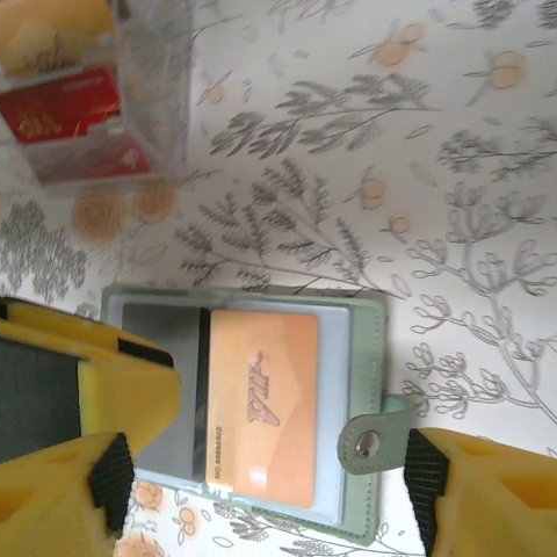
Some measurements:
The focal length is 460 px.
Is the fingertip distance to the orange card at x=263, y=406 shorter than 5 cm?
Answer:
nope
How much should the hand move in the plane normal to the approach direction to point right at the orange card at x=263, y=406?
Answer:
0.1 cm left, 7.1 cm down
